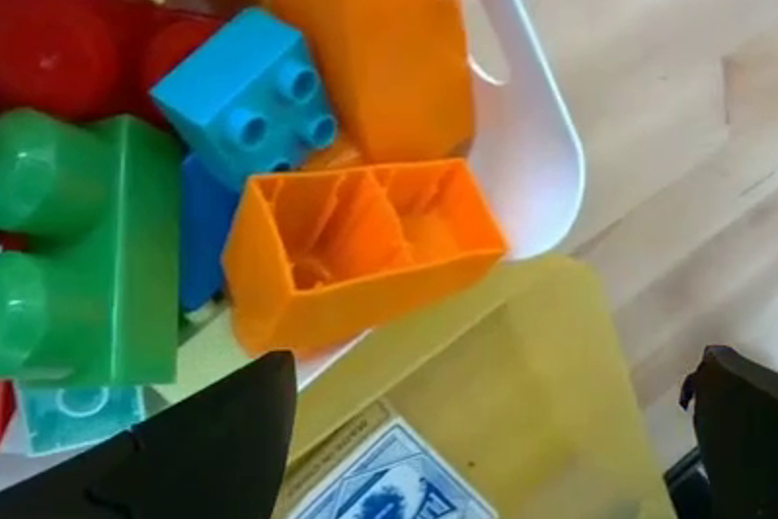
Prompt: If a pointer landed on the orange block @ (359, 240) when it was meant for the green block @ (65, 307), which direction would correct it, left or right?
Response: Left

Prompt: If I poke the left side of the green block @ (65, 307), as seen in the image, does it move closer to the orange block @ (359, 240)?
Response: Yes

